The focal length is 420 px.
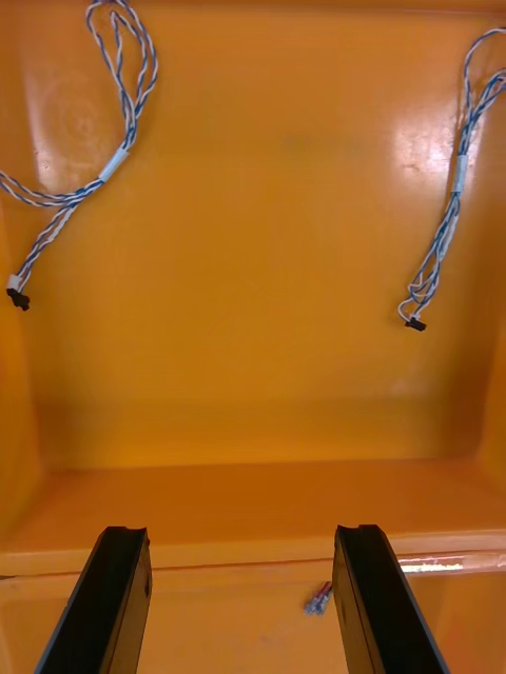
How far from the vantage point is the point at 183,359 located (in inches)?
10.24

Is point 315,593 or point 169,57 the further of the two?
point 315,593

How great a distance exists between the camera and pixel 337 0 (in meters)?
0.21

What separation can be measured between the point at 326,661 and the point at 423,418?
23.5cm

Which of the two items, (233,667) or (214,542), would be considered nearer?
(214,542)

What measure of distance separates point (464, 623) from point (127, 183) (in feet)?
1.35

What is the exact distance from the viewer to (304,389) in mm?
272

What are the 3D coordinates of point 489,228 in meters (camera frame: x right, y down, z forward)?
(0.148, -0.066, 0.249)

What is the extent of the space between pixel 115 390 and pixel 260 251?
12.6 centimetres

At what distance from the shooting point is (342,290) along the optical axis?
0.833 feet

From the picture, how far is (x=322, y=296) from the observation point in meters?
0.25

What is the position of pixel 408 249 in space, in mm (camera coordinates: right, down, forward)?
(99, -53, 249)

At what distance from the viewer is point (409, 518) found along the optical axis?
0.24 m

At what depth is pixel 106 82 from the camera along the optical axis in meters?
0.21

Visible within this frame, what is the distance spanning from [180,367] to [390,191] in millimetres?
163

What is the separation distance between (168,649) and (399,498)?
0.23 metres

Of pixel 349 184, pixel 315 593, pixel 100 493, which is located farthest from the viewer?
pixel 315 593

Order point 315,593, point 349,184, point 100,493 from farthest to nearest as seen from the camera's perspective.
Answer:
1. point 315,593
2. point 100,493
3. point 349,184

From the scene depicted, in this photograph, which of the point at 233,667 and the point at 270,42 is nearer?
the point at 270,42

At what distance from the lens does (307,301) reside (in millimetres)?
255

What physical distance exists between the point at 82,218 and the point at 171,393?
117 mm

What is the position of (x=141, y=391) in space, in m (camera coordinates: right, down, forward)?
(-0.065, 0.035, 0.265)

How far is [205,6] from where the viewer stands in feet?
0.68
